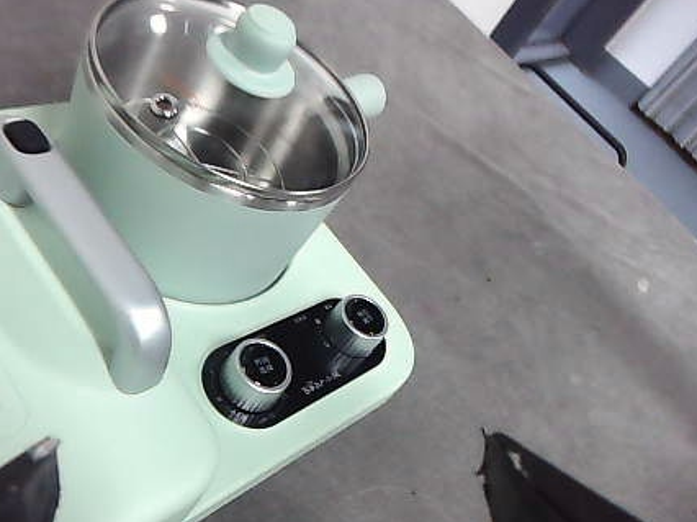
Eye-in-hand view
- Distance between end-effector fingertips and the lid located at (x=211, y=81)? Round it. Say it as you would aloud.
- eleven inches
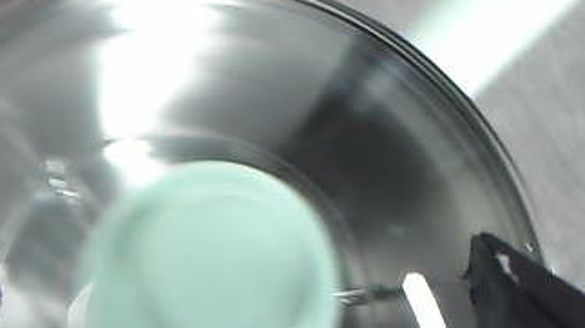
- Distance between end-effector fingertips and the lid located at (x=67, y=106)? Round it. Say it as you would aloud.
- three inches
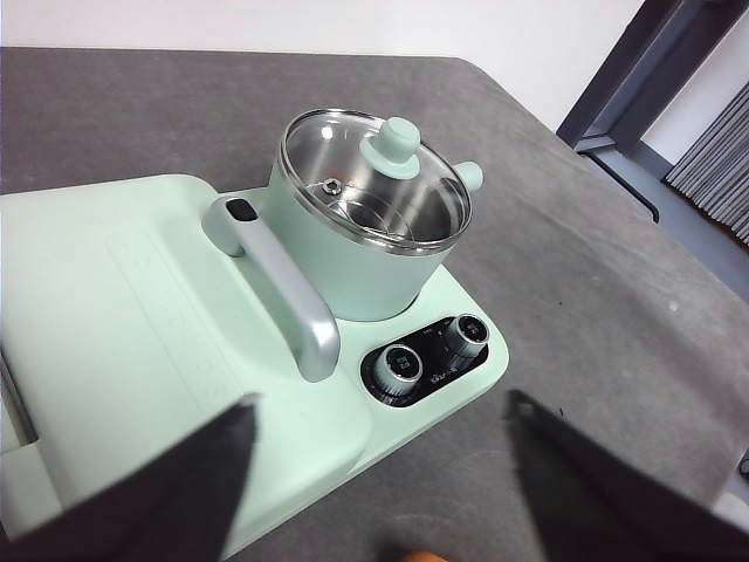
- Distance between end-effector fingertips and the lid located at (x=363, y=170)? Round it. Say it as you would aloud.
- twelve inches
